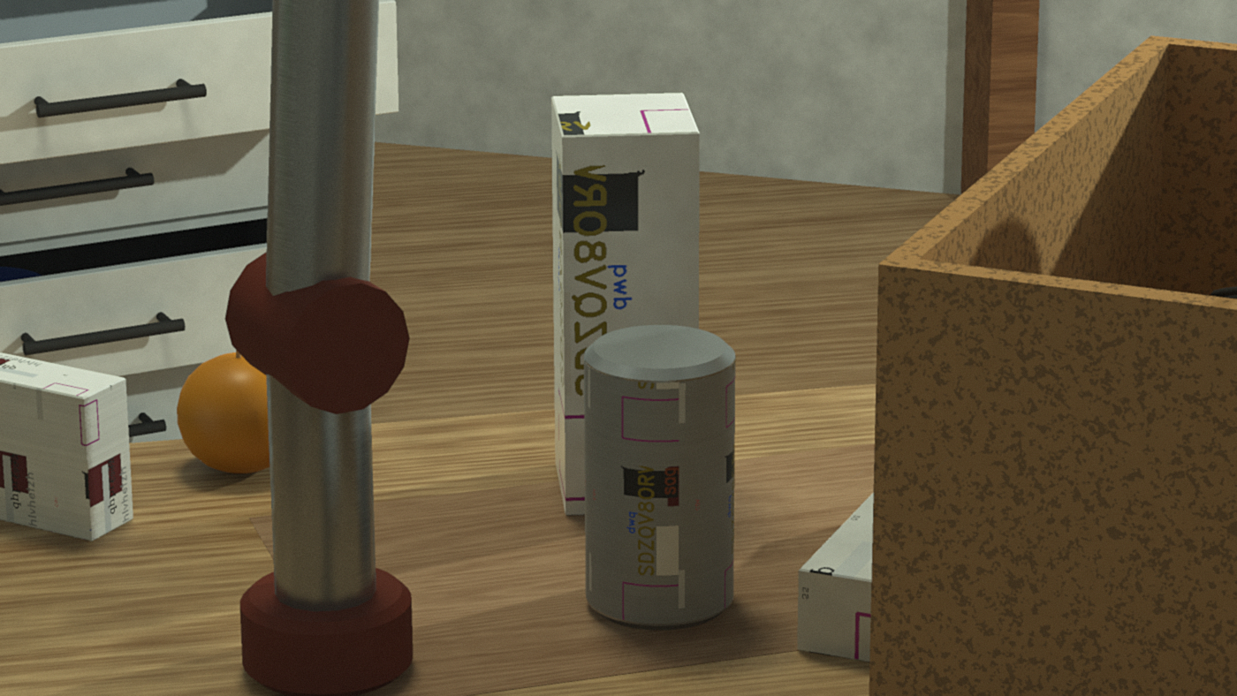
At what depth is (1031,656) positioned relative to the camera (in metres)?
1.32

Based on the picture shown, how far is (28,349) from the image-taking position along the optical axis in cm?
291.0

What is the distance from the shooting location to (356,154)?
4.587ft

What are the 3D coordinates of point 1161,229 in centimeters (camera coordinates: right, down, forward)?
(25.7, -5.6, 164.1)

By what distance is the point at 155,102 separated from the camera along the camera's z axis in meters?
2.81

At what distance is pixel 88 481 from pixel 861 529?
1.190 ft

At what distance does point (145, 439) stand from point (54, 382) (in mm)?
1489

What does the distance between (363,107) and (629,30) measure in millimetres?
3034

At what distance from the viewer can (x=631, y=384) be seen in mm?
1481

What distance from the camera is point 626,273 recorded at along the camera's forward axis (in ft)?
5.28

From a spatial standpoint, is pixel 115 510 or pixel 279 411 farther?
pixel 115 510

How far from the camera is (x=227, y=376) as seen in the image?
1.68 metres

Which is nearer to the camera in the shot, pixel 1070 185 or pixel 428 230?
pixel 1070 185

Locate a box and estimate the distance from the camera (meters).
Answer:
(618, 239), 1.604 meters

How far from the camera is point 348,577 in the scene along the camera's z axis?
1.45 m

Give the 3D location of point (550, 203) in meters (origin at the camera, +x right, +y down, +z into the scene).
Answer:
(-0.084, -0.180, 4.308)

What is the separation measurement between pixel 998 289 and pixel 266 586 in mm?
373

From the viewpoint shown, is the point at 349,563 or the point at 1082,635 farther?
the point at 349,563
